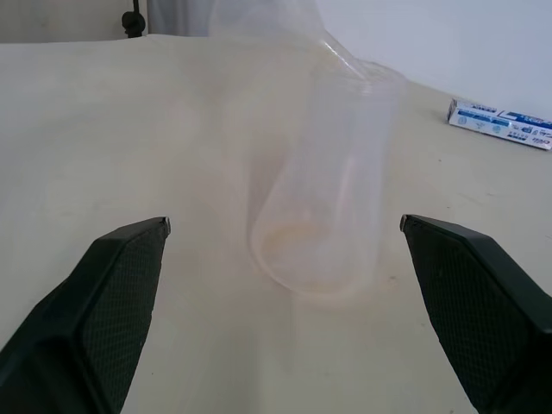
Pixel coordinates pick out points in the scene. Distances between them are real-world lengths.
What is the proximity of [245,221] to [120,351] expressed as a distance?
205 millimetres

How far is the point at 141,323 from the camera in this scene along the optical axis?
0.077 meters

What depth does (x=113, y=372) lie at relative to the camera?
0.212ft

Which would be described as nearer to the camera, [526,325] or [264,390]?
[526,325]

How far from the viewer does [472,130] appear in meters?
0.562

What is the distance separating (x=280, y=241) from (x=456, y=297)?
0.187 metres

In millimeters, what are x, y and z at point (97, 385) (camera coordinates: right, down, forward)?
(-31, 32, 60)

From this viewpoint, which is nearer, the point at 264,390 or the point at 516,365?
the point at 516,365

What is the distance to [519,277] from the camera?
0.212ft

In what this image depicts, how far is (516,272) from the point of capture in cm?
6.5

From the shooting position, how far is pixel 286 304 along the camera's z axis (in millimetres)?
214

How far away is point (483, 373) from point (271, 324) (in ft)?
0.477

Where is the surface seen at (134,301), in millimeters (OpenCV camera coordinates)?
(-30, 21, 74)

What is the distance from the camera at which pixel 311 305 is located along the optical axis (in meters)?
0.215

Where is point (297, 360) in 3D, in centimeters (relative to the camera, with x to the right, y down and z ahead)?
(1.4, 8.3, 18.2)

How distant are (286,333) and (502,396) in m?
0.145

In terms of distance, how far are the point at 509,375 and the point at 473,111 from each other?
0.595 meters

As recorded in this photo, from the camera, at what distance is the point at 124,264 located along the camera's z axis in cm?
7.1

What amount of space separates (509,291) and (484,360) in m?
0.015

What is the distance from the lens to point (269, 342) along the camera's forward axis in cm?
19.0
